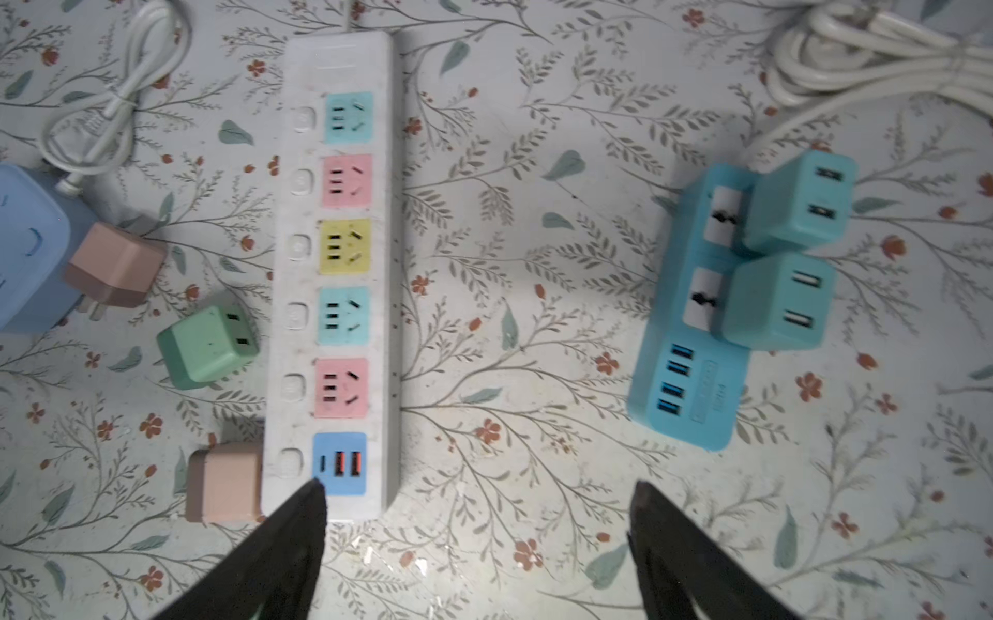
What's nearer the camera in this picture, the teal power strip at (688,382) or the teal adapter at (777,302)?
The teal adapter
Longest side of the white power strip at (332,405) — how long? No need to be exact.
About 30 centimetres
The white power strip at (332,405): how wide? No need to be exact.
About 8 centimetres
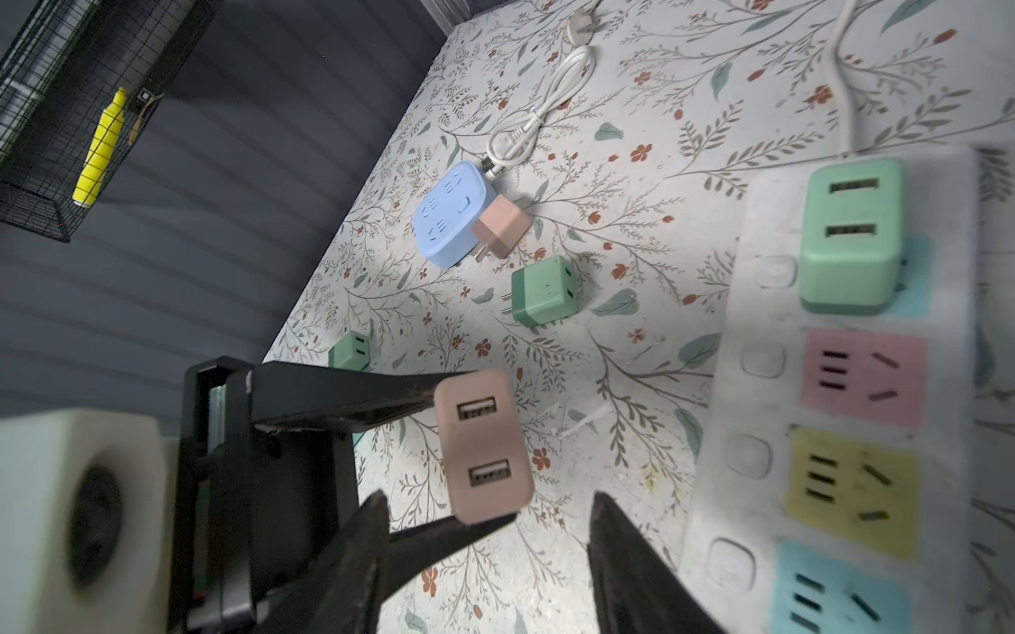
What's nearer the camera in this picture, the teal socket block at (854,207) or the green plug at (544,285)?
The teal socket block
The green plug at (544,285): how wide? No need to be exact.
About 5 centimetres
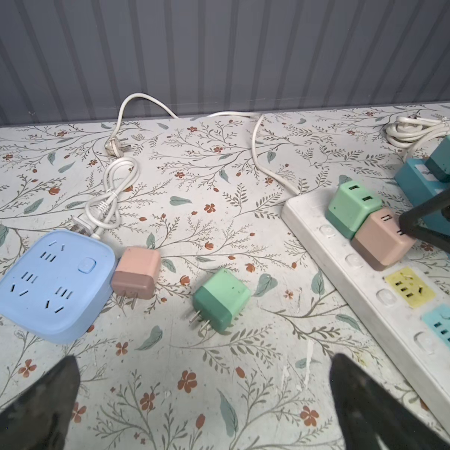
The blue square socket block at (51,294): how wide? No need to be exact.
About 10 centimetres
